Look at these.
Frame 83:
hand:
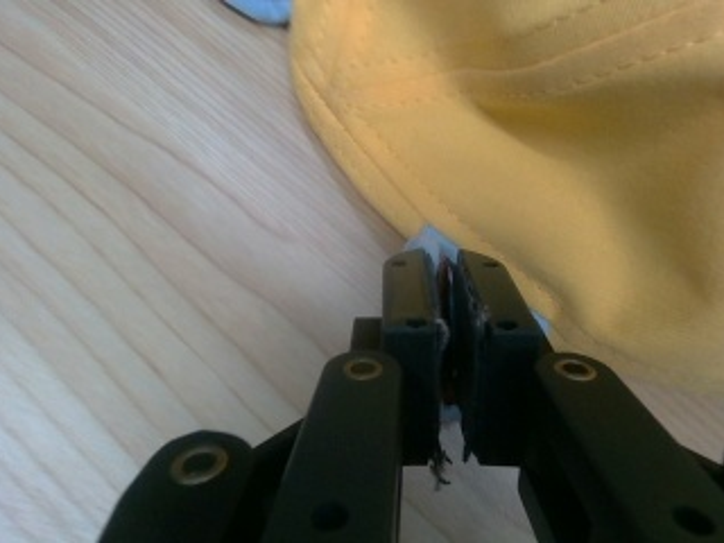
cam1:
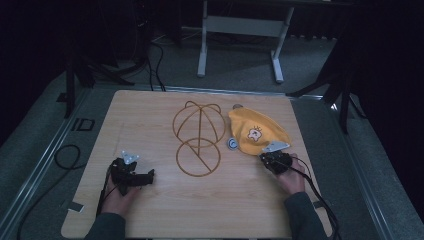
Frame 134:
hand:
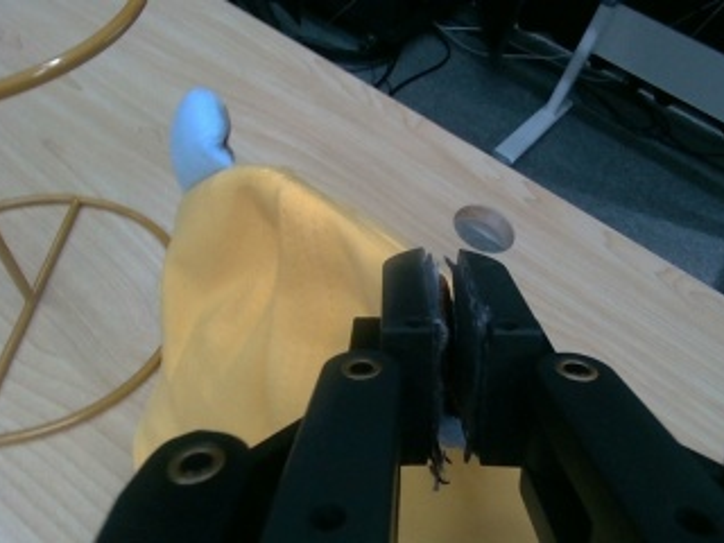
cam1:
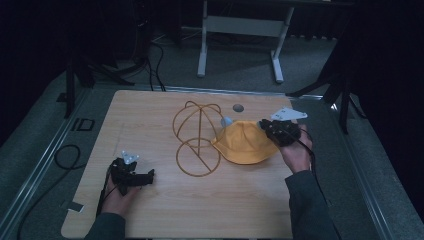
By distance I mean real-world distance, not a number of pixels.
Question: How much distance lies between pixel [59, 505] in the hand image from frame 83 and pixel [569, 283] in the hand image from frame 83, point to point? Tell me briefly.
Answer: Approximately 12 centimeters.

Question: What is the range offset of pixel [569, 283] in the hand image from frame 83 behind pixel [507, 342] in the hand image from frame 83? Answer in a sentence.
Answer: Pixel [569, 283] in the hand image from frame 83 sits 4 centimeters further back.

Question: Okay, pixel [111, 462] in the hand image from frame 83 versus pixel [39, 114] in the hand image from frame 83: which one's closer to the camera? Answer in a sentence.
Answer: Pixel [111, 462] in the hand image from frame 83 is closer to the camera.

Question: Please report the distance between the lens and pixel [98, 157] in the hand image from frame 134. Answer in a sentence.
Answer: The camera is 36 centimeters from pixel [98, 157] in the hand image from frame 134.

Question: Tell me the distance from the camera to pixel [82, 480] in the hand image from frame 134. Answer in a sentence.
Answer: It's roughly 23 centimeters from the lens.

